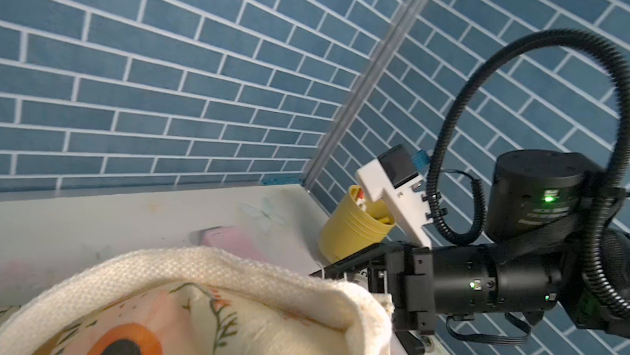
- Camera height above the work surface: 417mm.
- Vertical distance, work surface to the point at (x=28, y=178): 0mm.
